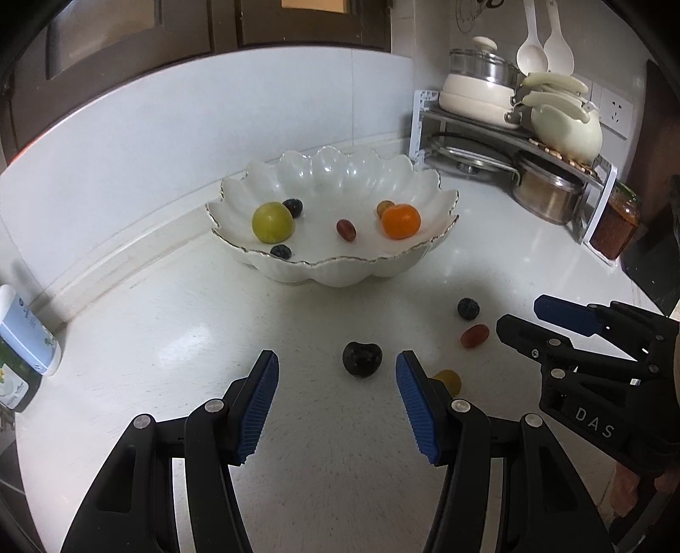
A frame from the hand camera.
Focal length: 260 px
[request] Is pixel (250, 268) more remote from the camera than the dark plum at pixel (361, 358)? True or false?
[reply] True
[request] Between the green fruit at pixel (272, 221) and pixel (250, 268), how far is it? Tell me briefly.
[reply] About 58 millimetres.
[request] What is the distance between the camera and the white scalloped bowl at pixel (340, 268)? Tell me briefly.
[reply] 192 millimetres from the camera.
